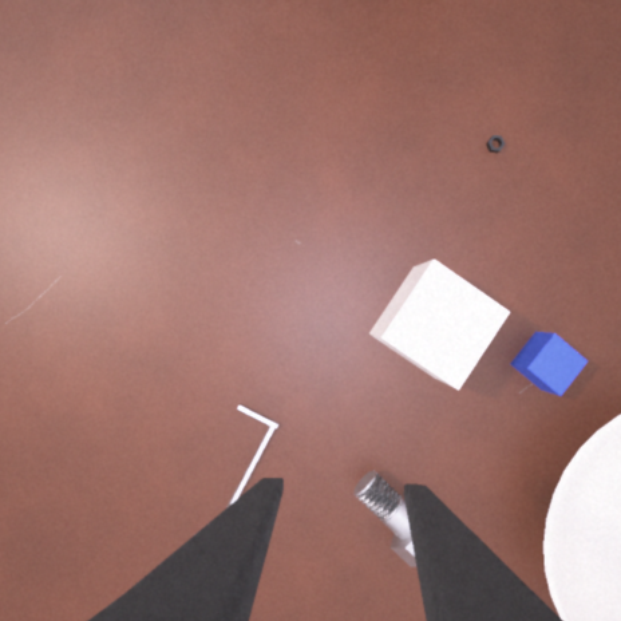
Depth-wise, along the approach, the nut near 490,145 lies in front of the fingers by 21.9 cm.
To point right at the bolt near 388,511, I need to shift 2.4 cm right and 9.3 cm down.
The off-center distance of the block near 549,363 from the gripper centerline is 12.1 cm right.
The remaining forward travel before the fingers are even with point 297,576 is 18.1 cm.
